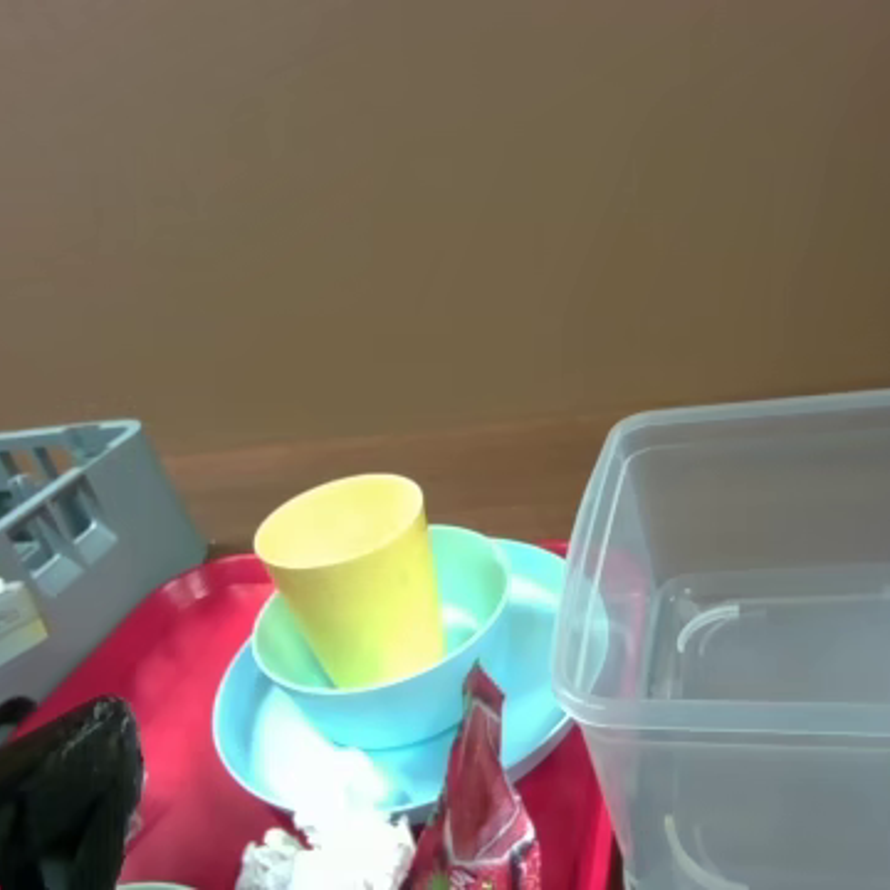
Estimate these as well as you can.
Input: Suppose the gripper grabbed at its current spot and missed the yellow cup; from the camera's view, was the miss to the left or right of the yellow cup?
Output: right
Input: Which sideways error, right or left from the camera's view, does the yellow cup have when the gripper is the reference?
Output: left
